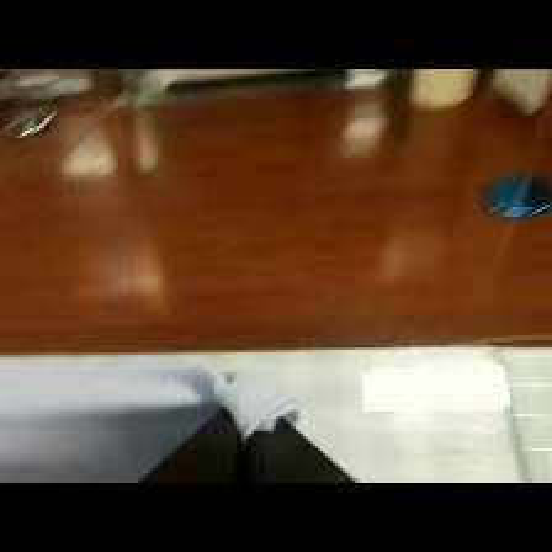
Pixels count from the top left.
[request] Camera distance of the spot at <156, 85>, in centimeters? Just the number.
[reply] 146.2
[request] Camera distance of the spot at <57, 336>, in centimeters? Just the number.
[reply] 90.8
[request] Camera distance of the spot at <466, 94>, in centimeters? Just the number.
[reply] 128.0
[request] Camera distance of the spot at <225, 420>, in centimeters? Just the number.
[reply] 17.4
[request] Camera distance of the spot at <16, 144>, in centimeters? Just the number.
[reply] 133.4
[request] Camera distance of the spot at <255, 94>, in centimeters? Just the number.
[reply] 137.8
